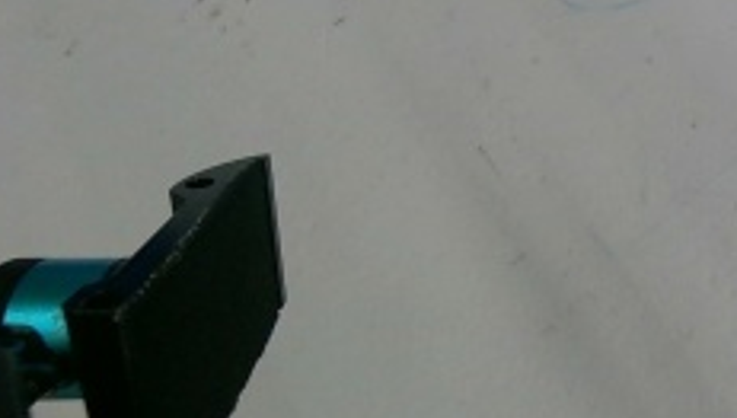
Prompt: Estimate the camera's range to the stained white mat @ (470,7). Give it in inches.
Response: Approx. 11.1 in.

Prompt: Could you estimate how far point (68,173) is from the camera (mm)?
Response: Approx. 313 mm.

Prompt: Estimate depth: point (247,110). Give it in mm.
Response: Approx. 298 mm.

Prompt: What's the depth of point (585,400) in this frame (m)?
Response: Approx. 0.239 m.

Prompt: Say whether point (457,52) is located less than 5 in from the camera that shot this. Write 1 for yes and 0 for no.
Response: 0

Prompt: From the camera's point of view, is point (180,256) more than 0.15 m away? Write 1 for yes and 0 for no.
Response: 0

